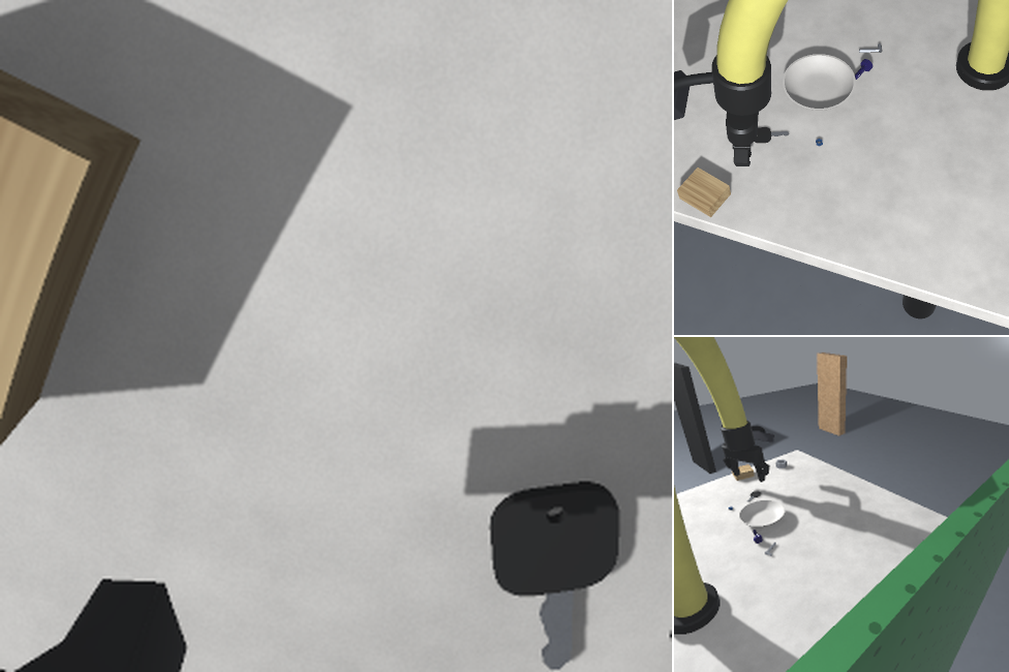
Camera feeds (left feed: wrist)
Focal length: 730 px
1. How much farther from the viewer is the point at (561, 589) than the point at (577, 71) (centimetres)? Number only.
4
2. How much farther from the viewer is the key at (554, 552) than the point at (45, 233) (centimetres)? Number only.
4
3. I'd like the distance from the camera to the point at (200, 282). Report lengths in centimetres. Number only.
12
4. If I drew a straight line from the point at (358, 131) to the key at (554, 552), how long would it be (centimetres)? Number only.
9
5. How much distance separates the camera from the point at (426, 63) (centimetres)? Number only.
11
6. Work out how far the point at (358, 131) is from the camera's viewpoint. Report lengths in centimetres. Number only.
11
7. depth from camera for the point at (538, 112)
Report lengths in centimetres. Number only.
11
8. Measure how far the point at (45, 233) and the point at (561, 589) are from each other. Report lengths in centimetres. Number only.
12
